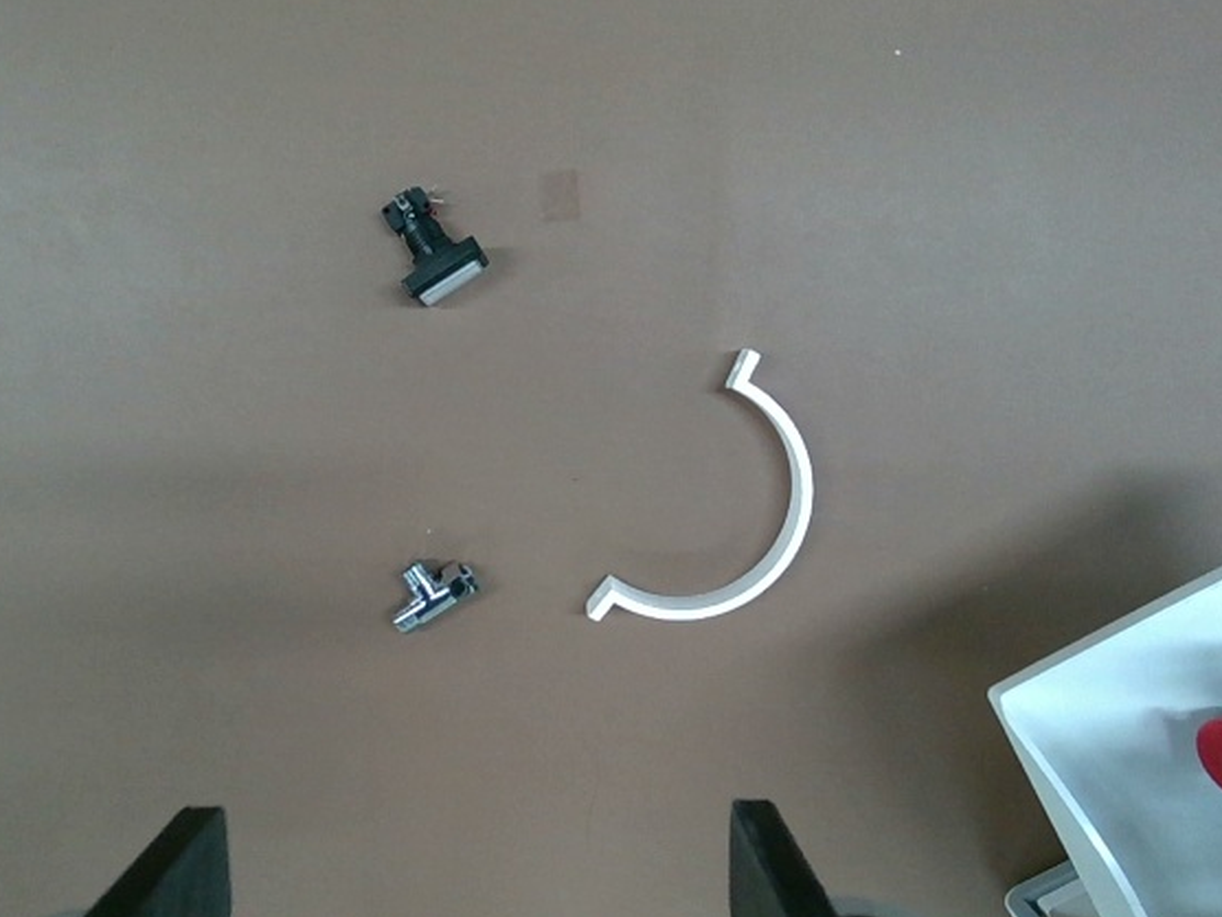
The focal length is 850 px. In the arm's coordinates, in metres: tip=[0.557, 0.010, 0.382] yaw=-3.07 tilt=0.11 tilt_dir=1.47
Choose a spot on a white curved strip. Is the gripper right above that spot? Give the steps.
White curved strip: at (698, 606)
Where the gripper would land: (533, 479)
Offset right in the picture ≈ 0.105 m
Offset up in the picture ≈ -0.083 m
Picture right, in the arm's axes = (cos(yaw), sin(yaw)) = (cos(-3.07), sin(-3.07)) = (-0.997, -0.072)
Picture up, in the arm's axes = (-sin(yaw), cos(yaw)) = (0.072, -0.997)
Move = offset right × picture right + offset up × picture up = 0.105 × (-0.997, -0.072) + (-0.083) × (0.072, -0.997) = (-0.111, 0.075) m
New position = tip + move = (0.557, 0.010) + (-0.111, 0.075) = (0.446, 0.085) m
Distance to move = √((-0.111)² + 0.075²) = 0.134 m
Lined up (within 0.02 m)? 0.134 ≥ 0.02, so no
